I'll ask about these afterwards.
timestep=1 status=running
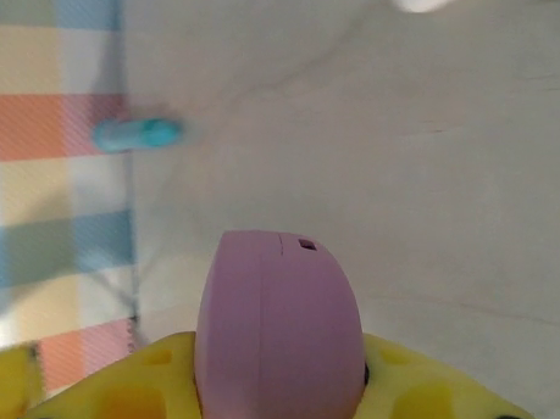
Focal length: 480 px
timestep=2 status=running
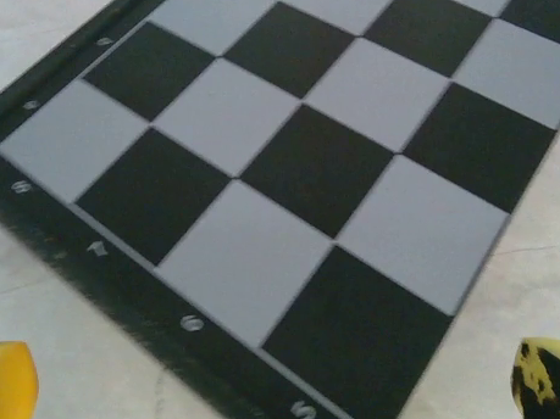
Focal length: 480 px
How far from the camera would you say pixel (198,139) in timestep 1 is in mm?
445
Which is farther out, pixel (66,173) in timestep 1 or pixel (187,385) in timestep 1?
pixel (66,173) in timestep 1
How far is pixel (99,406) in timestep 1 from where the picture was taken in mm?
67
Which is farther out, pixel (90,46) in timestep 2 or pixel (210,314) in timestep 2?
pixel (90,46) in timestep 2
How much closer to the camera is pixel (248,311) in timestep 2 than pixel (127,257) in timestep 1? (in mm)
594
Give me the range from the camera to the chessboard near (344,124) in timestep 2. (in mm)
171
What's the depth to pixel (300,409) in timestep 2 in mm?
130
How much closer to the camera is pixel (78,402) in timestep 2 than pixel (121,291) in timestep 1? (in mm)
571
